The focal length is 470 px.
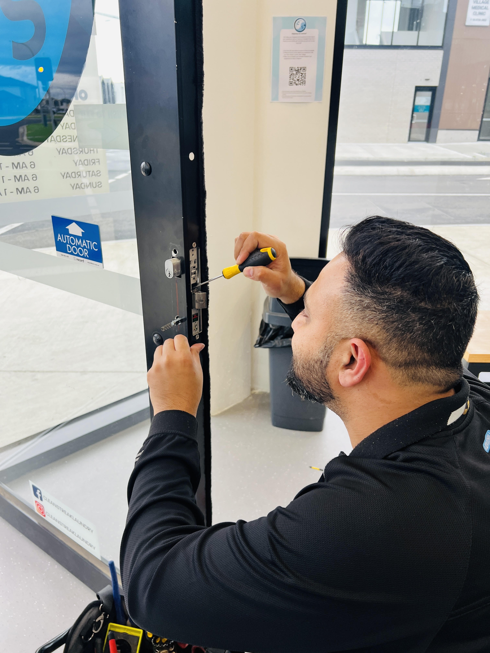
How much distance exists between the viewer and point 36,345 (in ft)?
4.84

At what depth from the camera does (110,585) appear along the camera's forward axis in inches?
57.1

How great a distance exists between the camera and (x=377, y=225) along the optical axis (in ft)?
2.68

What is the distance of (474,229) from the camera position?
112 inches

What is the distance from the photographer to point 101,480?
150 centimetres

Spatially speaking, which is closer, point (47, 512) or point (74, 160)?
point (74, 160)

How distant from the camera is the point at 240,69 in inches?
84.0

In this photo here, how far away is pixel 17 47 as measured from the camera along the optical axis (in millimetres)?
1077

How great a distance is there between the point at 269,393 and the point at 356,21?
6.73ft

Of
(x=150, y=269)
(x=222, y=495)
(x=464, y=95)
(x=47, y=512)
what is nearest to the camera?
(x=150, y=269)

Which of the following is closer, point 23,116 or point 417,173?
point 23,116

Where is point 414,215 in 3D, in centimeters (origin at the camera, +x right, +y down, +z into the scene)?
(104, -68, 287)

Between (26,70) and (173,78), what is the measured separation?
0.49 m

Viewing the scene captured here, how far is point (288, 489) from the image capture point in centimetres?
210

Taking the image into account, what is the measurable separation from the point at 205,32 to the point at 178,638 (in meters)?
2.03

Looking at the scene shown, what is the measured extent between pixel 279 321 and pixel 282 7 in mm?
1435

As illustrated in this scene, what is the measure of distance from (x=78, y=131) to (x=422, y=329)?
86 centimetres

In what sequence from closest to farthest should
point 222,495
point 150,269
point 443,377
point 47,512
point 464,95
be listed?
point 443,377, point 150,269, point 47,512, point 222,495, point 464,95

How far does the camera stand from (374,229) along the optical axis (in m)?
0.81

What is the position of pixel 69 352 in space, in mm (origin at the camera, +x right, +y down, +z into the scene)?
(-525, 78, 1406)

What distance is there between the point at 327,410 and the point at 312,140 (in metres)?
1.43

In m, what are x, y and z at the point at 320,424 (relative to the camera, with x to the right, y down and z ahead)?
(0.40, 0.53, 2.52)

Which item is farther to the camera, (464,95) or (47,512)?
(464,95)
